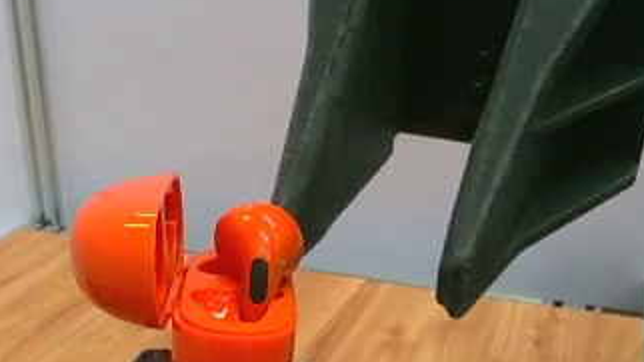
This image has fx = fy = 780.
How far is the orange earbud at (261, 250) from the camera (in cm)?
12.7
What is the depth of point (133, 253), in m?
0.121
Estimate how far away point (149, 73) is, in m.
0.931
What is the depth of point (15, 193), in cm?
101.2
